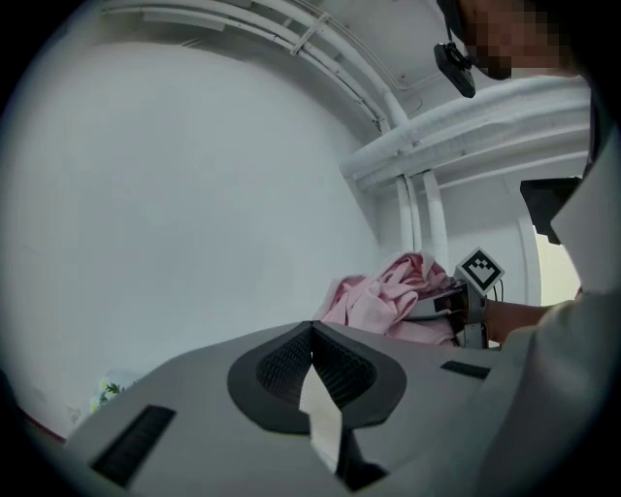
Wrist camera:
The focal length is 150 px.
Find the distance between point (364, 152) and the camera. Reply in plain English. Point (364, 152) lies at roughly 32.2 in from the camera.
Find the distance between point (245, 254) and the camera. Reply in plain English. Point (245, 254) lies at roughly 22.3 in from the camera.
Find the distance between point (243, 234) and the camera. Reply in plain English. Point (243, 234) lies at roughly 22.3 in from the camera.
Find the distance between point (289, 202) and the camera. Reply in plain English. Point (289, 202) lies at roughly 28.1 in from the camera.
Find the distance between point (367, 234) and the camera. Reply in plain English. Point (367, 234) lies at roughly 43.6 in from the camera.
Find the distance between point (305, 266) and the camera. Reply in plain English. Point (305, 266) lies at roughly 28.8 in from the camera.
